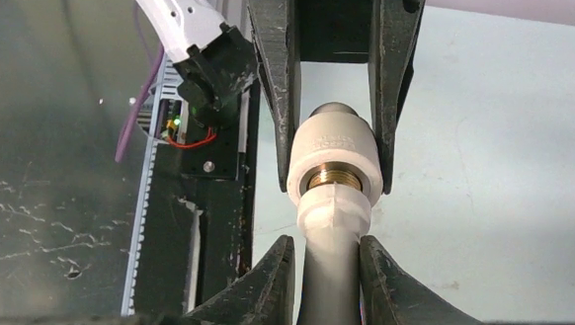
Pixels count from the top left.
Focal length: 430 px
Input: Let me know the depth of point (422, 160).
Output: 24.3 inches, roughly.
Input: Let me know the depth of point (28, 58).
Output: 24.8 inches, roughly.
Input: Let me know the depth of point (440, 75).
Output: 27.3 inches, roughly.
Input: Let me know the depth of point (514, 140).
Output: 25.5 inches, roughly.
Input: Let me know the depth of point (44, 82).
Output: 24.2 inches, roughly.
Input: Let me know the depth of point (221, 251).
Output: 20.9 inches, roughly.
